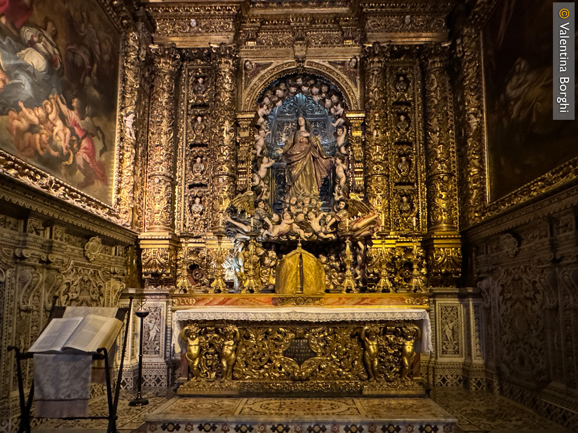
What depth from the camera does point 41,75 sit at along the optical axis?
6383mm

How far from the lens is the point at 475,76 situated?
9172 millimetres

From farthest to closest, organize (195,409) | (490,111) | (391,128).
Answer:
1. (391,128)
2. (490,111)
3. (195,409)

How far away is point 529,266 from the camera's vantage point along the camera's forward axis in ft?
22.5

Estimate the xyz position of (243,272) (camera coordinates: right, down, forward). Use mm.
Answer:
(-845, 1042, 8883)

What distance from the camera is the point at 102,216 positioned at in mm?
7910

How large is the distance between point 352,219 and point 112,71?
5369mm

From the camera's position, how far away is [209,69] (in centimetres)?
1053

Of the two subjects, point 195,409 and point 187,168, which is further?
point 187,168

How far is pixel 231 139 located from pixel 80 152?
323cm

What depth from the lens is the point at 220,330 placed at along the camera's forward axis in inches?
283

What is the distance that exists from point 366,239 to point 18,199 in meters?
6.30

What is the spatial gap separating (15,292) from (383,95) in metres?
7.67

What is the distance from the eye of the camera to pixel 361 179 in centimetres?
1002

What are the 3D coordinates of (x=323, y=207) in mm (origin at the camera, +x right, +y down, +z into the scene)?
(769, -196, 10531)

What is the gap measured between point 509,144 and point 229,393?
5786 millimetres

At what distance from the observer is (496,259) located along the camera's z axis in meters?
7.97

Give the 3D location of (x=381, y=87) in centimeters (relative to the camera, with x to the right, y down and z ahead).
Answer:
(193, -271, 1003)

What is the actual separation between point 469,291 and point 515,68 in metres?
3.93

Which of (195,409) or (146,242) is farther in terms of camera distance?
(146,242)

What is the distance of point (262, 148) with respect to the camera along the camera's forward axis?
34.5ft

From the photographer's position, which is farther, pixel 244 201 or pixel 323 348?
pixel 244 201

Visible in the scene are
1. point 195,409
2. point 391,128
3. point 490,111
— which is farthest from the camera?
point 391,128
